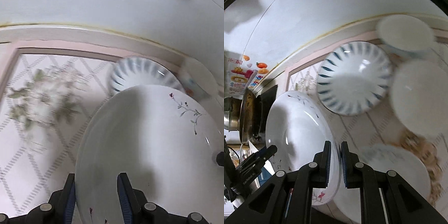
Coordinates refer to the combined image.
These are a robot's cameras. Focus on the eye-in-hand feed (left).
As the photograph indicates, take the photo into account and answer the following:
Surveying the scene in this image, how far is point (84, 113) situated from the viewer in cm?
26.0

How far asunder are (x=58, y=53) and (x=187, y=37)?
0.318 m

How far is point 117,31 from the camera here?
0.337 m

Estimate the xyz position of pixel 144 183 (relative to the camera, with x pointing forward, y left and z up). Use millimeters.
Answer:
(143, -35, -70)

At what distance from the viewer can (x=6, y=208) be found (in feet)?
0.499

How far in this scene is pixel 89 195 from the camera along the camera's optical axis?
0.100m

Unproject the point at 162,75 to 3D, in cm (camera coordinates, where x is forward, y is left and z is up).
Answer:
(34.6, -11.7, 8.7)

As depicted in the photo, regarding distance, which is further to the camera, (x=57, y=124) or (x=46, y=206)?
(x=57, y=124)

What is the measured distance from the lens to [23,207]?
16.2cm

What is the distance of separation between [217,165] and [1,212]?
307 mm

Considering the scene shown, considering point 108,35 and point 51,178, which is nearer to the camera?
point 51,178

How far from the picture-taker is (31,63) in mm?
283

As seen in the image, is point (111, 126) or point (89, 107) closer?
point (111, 126)

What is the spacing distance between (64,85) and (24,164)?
157mm

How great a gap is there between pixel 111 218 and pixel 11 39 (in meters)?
0.410

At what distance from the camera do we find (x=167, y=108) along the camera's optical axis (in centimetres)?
16.8

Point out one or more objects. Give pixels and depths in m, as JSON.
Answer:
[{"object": "patterned mat", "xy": [34, 126], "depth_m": 0.225}]

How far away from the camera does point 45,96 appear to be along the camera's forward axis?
25.5 cm
